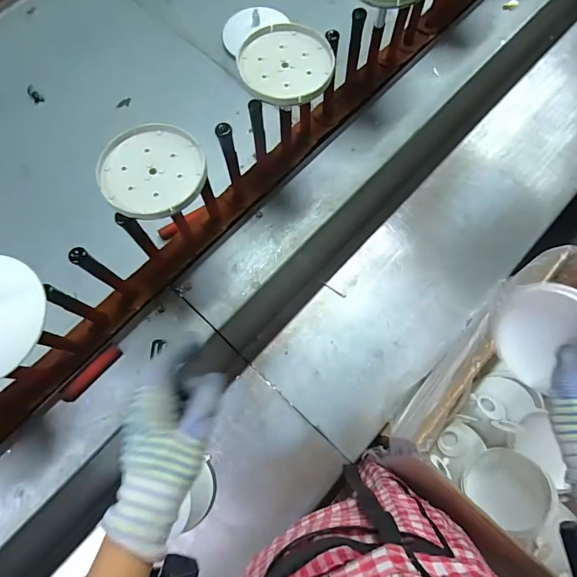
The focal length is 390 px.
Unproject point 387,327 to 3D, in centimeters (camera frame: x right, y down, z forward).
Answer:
(18.4, 7.2, 72.7)

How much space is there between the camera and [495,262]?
2.453ft

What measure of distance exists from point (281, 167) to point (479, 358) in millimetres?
394

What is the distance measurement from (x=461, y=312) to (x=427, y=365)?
0.436 ft

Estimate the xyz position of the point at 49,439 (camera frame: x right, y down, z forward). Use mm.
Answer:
(-307, 195, 503)

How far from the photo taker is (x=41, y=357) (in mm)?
504

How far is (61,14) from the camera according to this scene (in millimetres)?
728

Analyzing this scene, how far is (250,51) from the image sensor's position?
1.498 feet

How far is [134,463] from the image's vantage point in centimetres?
32.1

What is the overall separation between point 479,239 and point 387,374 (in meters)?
0.32

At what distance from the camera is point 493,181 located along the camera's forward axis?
808mm

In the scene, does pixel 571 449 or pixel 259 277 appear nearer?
pixel 571 449

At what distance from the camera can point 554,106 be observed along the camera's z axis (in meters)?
0.85

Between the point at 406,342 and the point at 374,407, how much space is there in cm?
13.6

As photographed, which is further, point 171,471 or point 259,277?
point 259,277

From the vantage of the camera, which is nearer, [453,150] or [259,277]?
[259,277]

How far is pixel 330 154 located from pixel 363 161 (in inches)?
2.15

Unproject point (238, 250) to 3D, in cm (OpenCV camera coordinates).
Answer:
(-7.4, -5.6, 58.2)

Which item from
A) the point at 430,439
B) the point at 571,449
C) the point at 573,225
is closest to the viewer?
the point at 571,449

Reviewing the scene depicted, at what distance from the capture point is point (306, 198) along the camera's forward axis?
0.60 meters

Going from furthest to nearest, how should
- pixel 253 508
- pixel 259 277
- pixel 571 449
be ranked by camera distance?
pixel 253 508 > pixel 259 277 > pixel 571 449

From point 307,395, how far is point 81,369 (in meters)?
0.36

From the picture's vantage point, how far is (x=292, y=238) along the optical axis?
590 mm
